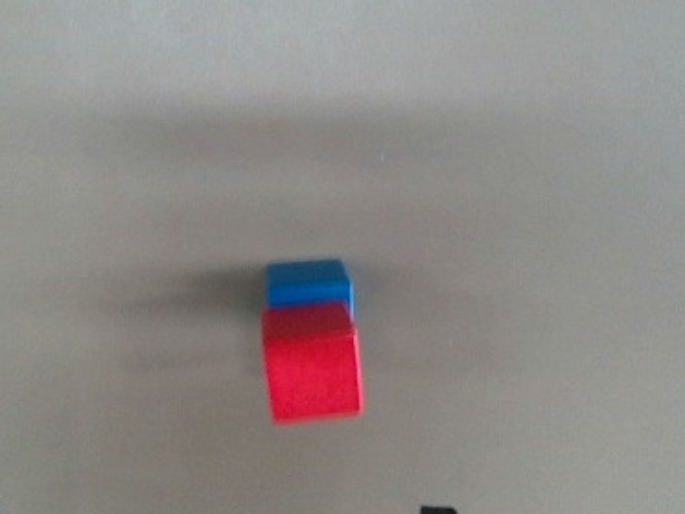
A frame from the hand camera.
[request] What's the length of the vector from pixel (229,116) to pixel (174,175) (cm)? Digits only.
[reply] 5.0
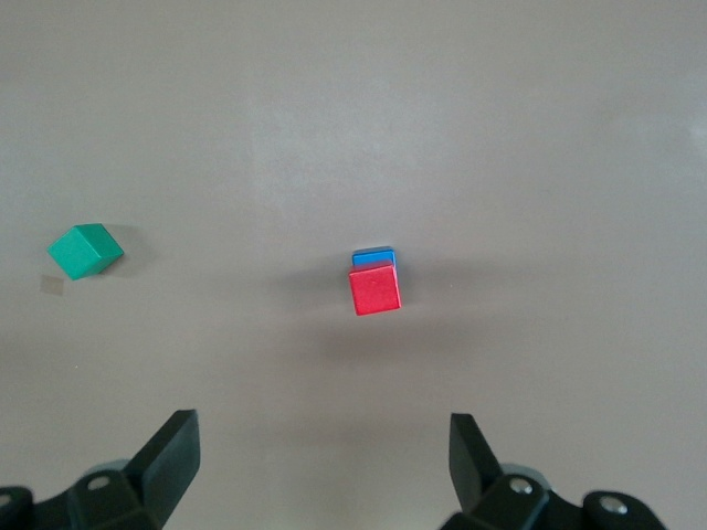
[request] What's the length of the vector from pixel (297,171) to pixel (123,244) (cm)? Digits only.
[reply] 24.8
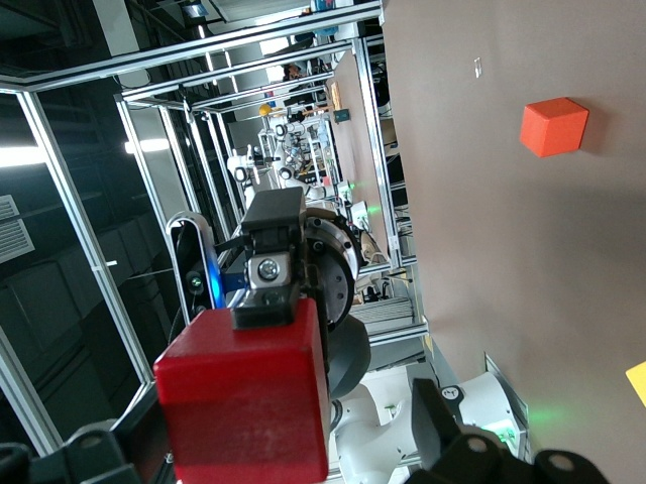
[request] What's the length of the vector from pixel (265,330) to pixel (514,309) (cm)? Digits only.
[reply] 72.4
